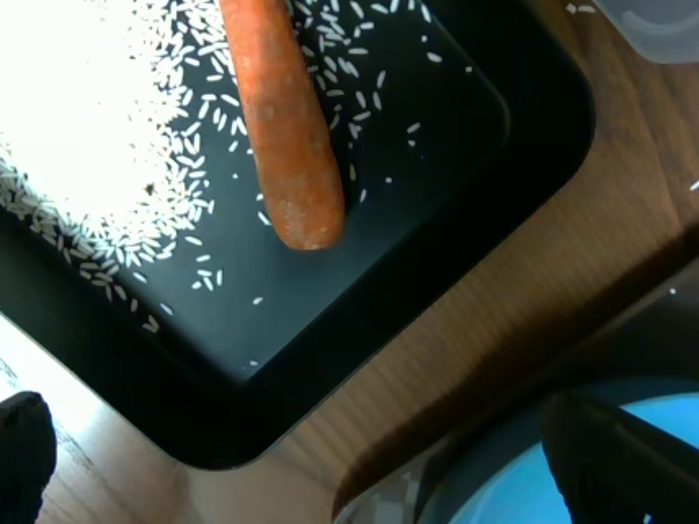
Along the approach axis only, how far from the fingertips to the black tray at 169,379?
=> ~9.3cm.
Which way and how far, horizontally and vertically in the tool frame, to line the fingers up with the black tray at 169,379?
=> 5.0cm to the left, then 7.4cm down.
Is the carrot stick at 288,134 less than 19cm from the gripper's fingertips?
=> Yes.
